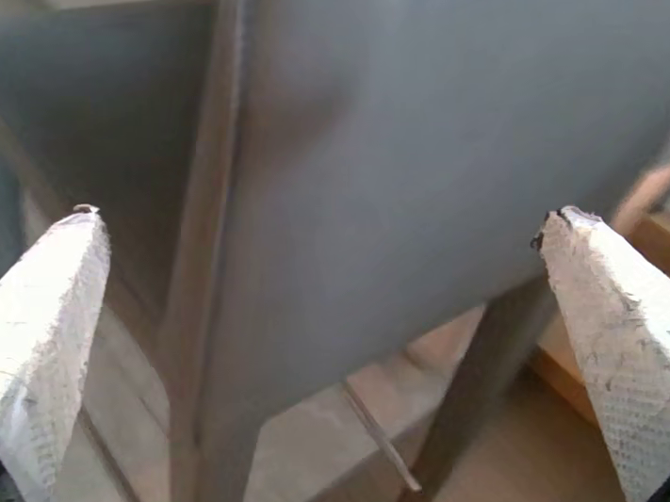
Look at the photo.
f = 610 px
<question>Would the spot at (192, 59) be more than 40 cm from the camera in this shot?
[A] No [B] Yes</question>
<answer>B</answer>
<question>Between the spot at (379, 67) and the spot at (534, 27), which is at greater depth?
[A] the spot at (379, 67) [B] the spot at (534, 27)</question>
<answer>B</answer>
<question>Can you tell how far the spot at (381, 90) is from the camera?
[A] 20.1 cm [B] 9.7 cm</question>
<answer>A</answer>
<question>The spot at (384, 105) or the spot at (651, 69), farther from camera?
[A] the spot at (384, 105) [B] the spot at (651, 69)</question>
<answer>B</answer>
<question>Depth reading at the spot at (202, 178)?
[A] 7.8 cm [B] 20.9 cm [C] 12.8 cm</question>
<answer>B</answer>
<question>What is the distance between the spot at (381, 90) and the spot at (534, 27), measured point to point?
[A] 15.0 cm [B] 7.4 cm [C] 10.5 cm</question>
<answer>B</answer>
